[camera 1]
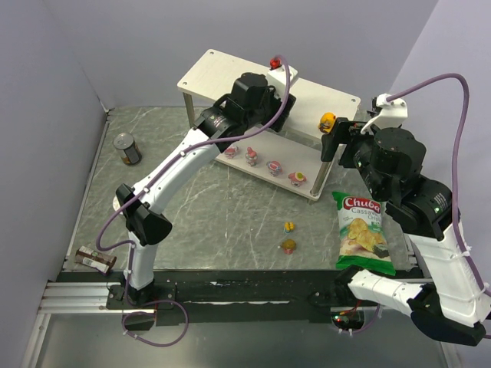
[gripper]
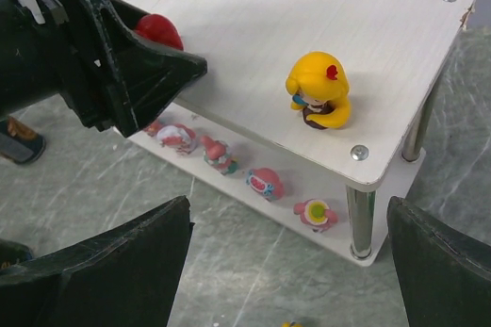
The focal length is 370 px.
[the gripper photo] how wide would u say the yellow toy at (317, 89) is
around 38 millimetres
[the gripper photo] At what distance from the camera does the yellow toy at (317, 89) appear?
around 216 millimetres
